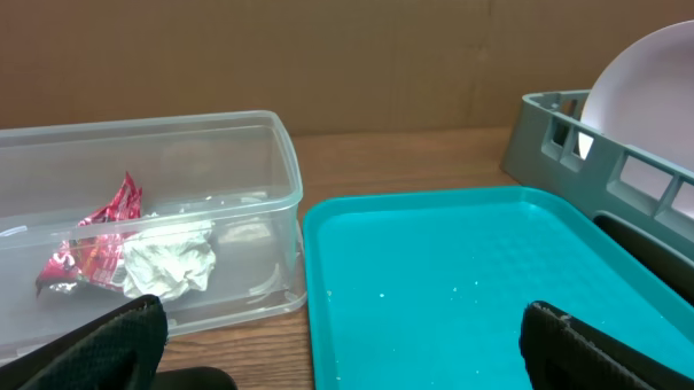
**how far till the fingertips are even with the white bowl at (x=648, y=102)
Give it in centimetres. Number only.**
30.7

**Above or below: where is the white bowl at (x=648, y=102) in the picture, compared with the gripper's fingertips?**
above

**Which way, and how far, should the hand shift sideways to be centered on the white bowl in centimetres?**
right: 31.1

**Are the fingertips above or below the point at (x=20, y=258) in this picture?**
below

